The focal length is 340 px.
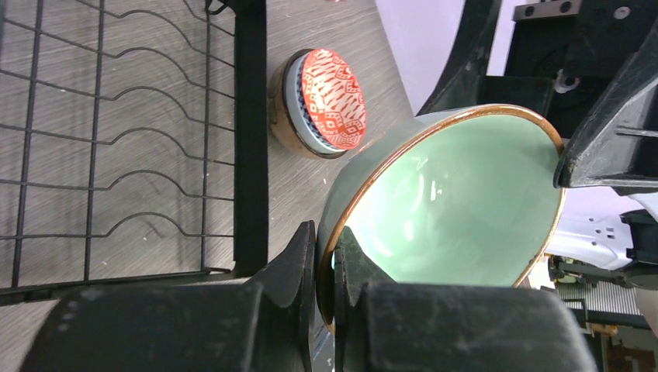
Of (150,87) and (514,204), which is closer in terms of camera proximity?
(514,204)

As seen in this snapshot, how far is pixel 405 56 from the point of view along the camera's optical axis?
0.707m

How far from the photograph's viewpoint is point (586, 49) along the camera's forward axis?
0.186m

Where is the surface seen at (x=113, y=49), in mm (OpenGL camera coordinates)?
(-183, 117, -282)

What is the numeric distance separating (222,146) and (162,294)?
0.325 m

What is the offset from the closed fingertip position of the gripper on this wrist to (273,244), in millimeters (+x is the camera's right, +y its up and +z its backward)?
(-62, -50, -247)

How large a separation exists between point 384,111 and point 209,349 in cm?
64.4

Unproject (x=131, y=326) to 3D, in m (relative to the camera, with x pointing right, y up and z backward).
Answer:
(-0.019, -0.013, -0.031)

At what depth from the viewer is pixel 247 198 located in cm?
32.3

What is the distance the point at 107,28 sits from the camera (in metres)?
0.281

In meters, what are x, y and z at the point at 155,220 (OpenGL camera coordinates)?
(-0.151, -0.029, -0.289)

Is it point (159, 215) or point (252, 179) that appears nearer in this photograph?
point (159, 215)

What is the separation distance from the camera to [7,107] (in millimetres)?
226

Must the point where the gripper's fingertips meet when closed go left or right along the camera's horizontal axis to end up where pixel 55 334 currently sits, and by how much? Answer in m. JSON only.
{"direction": "left", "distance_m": 0.022}

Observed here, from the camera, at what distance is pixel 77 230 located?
0.248 m

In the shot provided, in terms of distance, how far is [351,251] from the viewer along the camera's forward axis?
0.339 ft

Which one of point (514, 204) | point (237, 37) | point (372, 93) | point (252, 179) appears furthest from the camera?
point (372, 93)

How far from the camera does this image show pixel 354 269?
0.089 m

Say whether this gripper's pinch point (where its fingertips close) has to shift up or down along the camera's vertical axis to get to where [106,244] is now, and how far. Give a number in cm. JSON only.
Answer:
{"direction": "down", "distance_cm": 2.7}

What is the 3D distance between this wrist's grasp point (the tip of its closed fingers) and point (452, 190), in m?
0.069

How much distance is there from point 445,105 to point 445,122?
93 mm

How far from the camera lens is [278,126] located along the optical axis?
369 millimetres

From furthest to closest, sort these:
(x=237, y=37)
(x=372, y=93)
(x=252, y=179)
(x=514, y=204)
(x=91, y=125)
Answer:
(x=372, y=93), (x=237, y=37), (x=252, y=179), (x=91, y=125), (x=514, y=204)

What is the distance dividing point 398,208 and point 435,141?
1.46 inches

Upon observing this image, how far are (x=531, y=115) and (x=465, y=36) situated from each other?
0.111 metres

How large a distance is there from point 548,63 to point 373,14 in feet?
1.713

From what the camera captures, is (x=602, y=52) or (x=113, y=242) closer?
(x=602, y=52)
